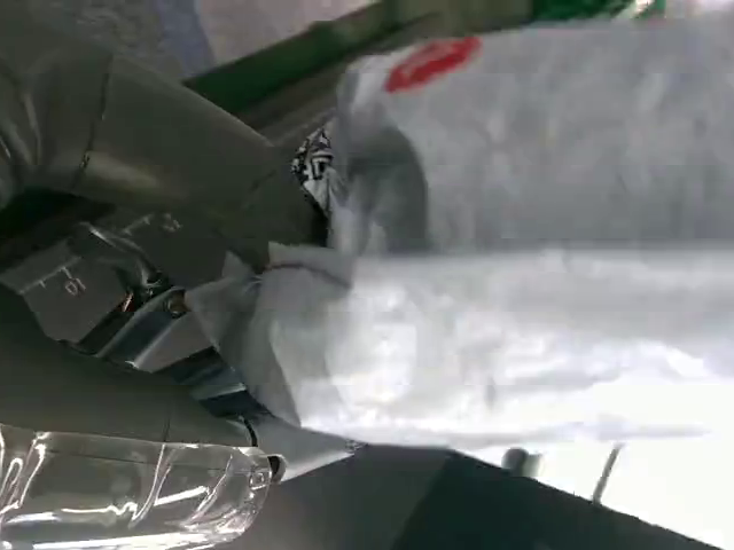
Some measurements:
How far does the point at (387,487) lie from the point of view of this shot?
37.8 cm
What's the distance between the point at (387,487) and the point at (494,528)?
8.1 cm
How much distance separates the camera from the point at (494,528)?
35.8 cm
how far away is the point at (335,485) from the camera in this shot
32.5 cm
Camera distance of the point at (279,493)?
28.2 cm
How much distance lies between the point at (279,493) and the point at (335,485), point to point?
5.4 cm
